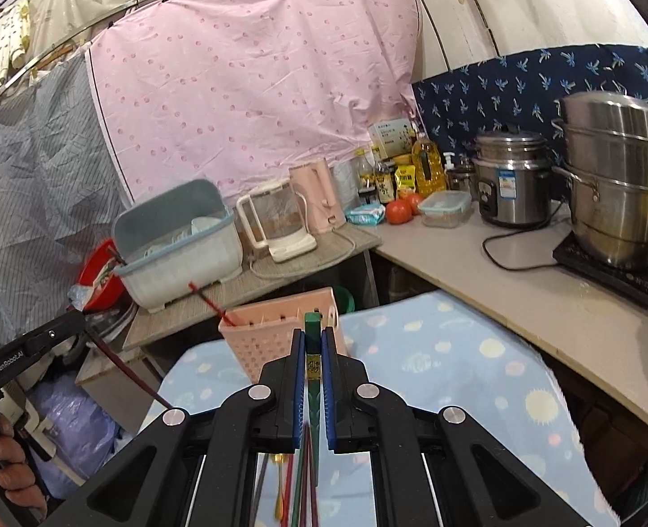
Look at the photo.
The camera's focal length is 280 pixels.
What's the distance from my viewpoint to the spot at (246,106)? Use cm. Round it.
It's about 86 centimetres away.

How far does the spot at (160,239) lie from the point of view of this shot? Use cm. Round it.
I'd estimate 87 centimetres.

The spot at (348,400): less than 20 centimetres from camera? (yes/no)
yes

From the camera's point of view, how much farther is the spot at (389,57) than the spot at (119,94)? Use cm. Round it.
Roughly 28 centimetres.

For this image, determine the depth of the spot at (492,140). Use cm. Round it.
58 centimetres, roughly.

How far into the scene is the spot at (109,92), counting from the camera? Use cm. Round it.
Estimated at 62 centimetres.

